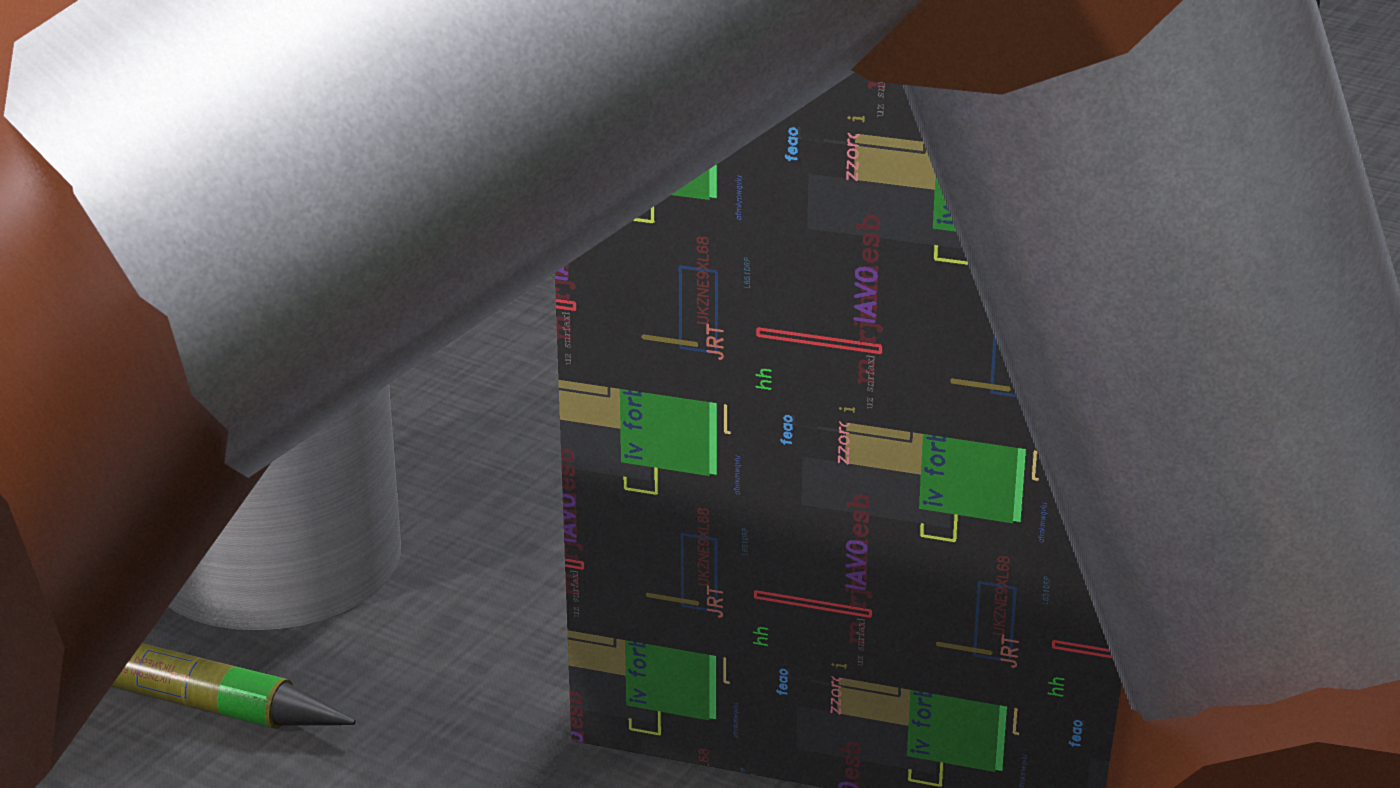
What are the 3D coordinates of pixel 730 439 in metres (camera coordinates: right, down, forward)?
(0.008, 0.012, 0.699)

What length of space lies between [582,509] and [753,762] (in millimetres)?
95

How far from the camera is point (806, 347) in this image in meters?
0.677

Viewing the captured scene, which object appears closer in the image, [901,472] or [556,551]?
[901,472]

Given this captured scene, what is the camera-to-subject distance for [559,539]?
0.865 meters

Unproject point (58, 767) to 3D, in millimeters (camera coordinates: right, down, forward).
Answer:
(-191, 111, 760)

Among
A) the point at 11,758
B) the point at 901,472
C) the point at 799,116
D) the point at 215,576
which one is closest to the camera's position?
the point at 11,758

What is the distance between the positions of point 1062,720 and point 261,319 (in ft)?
1.204

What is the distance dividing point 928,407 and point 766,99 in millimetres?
237

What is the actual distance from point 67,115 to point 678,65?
3.98 inches

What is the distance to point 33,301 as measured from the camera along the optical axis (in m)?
0.374

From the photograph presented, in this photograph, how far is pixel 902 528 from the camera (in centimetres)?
69.7

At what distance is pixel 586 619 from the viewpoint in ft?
2.443

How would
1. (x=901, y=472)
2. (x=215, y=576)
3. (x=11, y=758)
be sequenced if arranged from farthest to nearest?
(x=215, y=576) > (x=901, y=472) > (x=11, y=758)

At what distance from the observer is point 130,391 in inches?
15.16

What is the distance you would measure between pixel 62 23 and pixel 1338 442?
10.40 inches

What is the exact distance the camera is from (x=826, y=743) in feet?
2.433

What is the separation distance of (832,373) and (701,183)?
6.3 centimetres

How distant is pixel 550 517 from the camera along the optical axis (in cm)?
87.6

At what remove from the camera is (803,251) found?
663 millimetres

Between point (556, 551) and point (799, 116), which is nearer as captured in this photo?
point (799, 116)

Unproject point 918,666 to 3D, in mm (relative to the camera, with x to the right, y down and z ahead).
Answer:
(61, 77, 719)

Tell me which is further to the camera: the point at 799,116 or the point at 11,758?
the point at 799,116
